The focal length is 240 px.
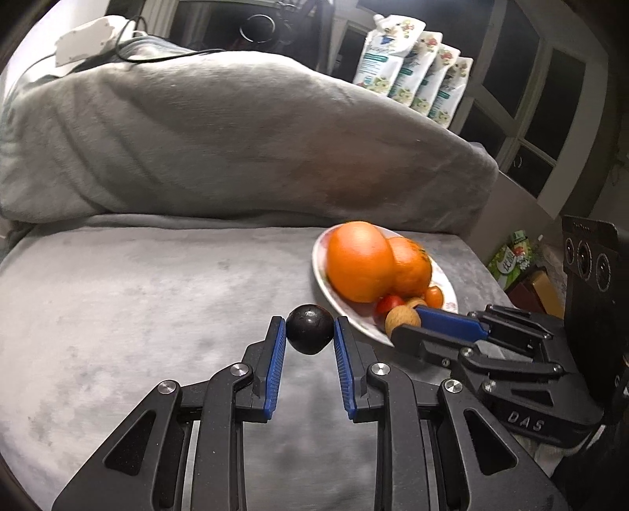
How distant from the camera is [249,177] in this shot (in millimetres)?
245

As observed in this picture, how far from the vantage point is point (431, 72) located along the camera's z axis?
0.364 metres

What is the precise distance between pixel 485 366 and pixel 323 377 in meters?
0.128

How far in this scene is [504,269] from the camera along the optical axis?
2.062ft

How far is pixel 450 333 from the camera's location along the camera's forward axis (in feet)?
0.472

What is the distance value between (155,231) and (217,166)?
4.28 inches

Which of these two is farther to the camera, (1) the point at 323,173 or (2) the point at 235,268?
(1) the point at 323,173

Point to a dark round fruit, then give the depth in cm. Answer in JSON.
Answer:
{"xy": [309, 329], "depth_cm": 11.8}

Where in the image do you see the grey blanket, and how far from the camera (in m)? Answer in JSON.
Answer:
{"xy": [157, 283], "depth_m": 0.197}

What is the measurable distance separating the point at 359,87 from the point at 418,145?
0.394 ft

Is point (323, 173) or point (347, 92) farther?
point (323, 173)

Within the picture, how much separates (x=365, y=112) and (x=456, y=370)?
26.3cm

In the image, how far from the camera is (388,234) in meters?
0.319

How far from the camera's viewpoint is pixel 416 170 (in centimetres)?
31.7

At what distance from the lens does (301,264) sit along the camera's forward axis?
0.271 m

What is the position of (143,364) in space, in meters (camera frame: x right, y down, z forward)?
(-0.129, 0.079, 0.142)

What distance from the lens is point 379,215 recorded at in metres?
0.361

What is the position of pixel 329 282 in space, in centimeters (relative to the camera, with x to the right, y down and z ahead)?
(1.8, 1.9, 22.8)

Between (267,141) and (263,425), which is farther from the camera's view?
(267,141)
